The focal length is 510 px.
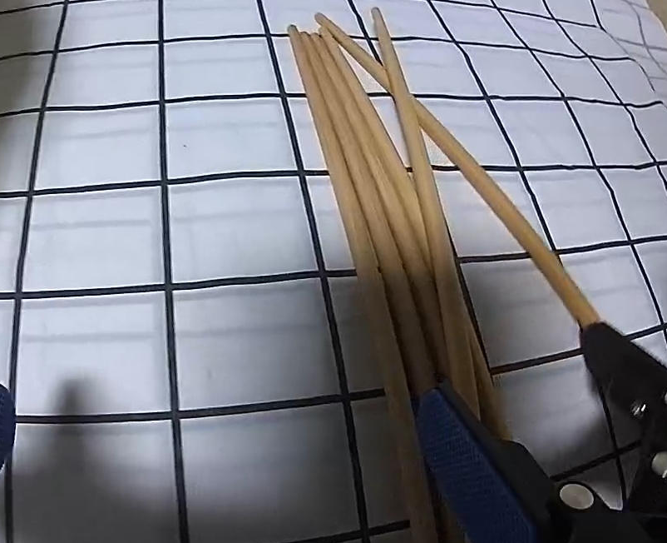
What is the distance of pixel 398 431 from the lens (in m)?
0.14

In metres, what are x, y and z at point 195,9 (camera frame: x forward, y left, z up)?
(0.209, 0.060, 0.122)

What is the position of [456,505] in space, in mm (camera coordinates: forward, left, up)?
(97, -27, -48)

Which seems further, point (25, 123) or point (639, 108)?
point (639, 108)

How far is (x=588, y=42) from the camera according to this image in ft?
0.88

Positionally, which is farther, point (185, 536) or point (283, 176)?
point (283, 176)

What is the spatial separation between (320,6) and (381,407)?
0.613ft

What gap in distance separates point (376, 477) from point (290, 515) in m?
0.03

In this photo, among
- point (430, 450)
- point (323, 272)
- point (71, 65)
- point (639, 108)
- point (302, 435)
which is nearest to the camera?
point (430, 450)

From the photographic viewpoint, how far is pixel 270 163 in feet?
0.57

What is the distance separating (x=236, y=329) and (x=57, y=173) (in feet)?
0.28

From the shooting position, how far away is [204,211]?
16.1 centimetres

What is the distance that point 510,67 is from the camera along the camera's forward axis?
0.23 metres

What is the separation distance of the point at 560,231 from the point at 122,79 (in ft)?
0.61

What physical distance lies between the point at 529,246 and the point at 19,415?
0.583 feet

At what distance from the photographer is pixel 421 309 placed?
0.518ft

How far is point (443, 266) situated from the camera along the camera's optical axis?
0.542 ft

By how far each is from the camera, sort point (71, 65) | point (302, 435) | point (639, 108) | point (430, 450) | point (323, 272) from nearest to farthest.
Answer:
point (430, 450)
point (302, 435)
point (323, 272)
point (71, 65)
point (639, 108)

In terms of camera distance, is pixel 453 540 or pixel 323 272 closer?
pixel 453 540

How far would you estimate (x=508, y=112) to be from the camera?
8.50 inches

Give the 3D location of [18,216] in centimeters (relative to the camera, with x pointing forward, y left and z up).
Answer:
(14.4, 10.3, 1.7)

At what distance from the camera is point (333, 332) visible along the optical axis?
0.15m

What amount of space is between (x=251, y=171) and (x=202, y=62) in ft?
0.20
